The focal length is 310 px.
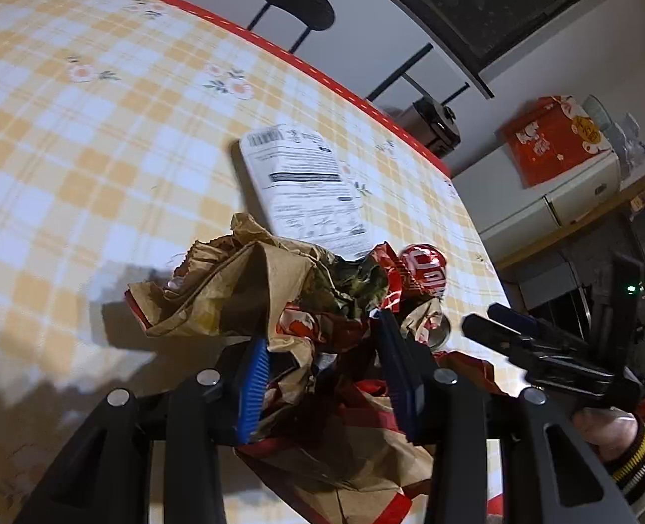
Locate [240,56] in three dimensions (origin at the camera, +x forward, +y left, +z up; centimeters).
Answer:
(32.4, 10.8, 26.4)

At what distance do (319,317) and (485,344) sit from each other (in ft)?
0.469

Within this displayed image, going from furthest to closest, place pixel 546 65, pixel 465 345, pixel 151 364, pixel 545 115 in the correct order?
pixel 545 115 > pixel 546 65 > pixel 465 345 > pixel 151 364

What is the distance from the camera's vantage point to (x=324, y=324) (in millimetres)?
120

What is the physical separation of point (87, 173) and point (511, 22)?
1884mm

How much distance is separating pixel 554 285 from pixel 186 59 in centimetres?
361.3

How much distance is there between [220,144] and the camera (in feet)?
0.813

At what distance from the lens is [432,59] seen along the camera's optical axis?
1.149 meters

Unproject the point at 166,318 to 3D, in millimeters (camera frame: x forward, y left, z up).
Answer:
(109, 61, -23)

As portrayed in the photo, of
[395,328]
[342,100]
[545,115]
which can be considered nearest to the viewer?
[395,328]

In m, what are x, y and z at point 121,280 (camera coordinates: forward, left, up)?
(0.156, 0.120, -0.013)

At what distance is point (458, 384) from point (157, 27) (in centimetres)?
43.2

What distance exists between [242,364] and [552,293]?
142.21 inches

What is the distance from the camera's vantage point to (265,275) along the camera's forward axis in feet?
0.364

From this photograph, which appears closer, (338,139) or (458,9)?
(338,139)

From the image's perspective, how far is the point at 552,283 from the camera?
2665 mm

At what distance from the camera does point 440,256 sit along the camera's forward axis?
29.5 centimetres

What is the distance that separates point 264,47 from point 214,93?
0.181 m

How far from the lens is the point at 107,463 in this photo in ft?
0.141

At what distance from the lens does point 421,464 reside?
0.093m

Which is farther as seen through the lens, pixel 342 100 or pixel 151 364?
pixel 342 100

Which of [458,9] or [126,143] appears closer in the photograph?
[126,143]

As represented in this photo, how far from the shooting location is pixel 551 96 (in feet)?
4.134
